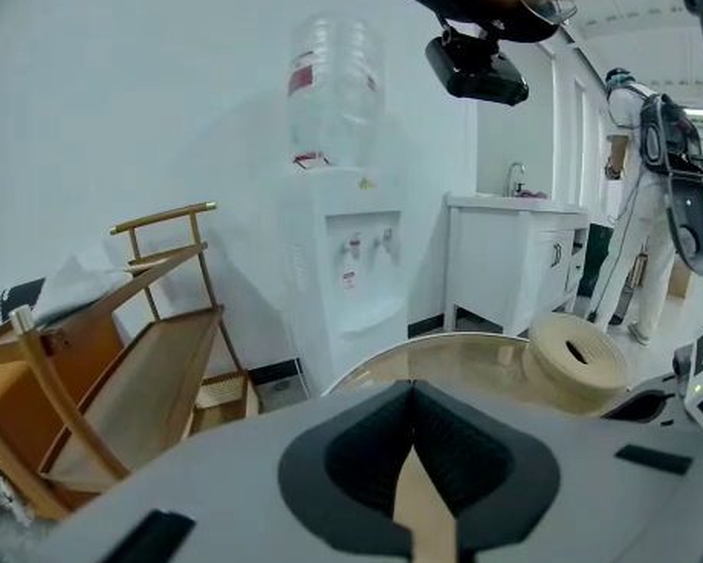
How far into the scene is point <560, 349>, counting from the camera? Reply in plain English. The depth is 11.1 inches.
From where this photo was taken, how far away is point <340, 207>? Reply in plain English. Point <340, 207> sits about 20.7 inches away.
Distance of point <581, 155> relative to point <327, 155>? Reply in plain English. approx 131.5 inches
